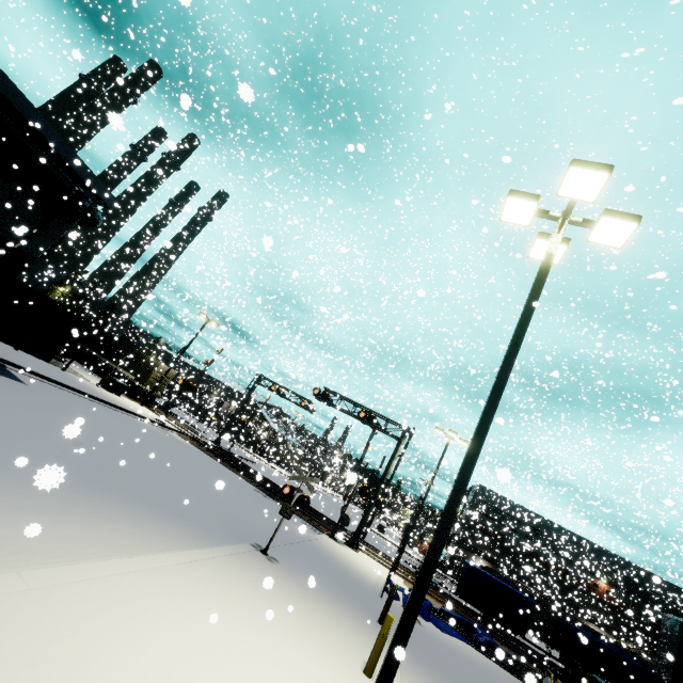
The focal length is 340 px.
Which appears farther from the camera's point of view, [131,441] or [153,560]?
[131,441]

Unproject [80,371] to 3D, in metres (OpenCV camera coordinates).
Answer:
(-23.10, 2.69, 30.23)

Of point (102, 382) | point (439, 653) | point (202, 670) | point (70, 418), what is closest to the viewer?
point (202, 670)

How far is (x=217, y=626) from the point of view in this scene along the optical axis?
584 cm

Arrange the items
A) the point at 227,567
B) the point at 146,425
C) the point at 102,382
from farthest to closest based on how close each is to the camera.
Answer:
the point at 102,382 → the point at 146,425 → the point at 227,567

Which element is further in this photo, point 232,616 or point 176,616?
point 232,616

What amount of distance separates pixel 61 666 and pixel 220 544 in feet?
23.3

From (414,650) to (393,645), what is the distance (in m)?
9.18

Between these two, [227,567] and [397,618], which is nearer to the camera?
[227,567]

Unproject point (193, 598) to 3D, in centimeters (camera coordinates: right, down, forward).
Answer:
(-271, 470, 626)

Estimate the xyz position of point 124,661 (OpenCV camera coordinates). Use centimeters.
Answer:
(-261, 384, 411)

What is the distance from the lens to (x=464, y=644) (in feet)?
52.0

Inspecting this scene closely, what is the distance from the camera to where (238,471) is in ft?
89.9

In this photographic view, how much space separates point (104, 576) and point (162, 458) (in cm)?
1298

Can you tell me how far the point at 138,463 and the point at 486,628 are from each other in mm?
23769

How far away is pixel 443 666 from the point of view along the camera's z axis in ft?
36.6

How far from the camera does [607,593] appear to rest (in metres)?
50.5

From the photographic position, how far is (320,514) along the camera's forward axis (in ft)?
101

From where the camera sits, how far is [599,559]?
172ft

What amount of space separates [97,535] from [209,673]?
396 centimetres

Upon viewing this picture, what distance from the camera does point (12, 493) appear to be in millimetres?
6668

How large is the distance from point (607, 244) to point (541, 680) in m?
21.4

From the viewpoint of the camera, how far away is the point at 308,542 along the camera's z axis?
1648 cm
